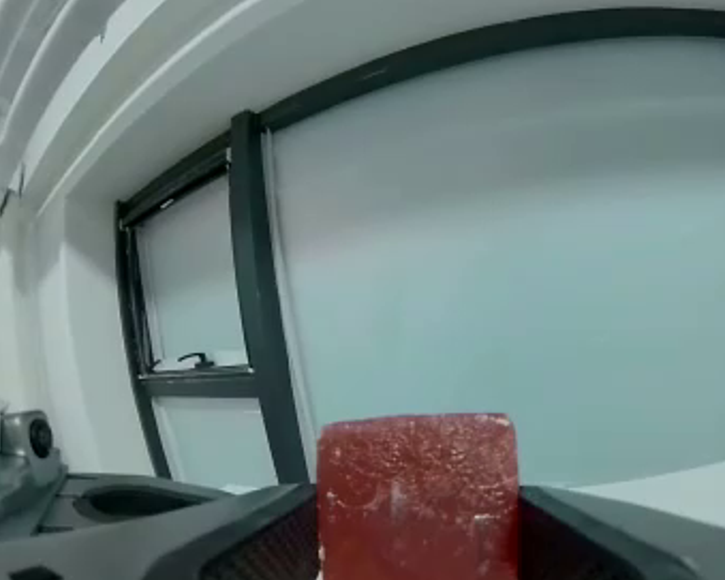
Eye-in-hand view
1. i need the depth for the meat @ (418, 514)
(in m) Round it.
0.08 meters
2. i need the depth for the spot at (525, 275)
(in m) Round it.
0.73 meters
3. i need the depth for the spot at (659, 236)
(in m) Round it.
0.58 meters
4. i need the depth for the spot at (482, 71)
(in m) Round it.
0.78 meters
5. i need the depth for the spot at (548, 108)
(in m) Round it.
0.70 meters
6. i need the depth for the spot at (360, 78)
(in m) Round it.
0.89 meters
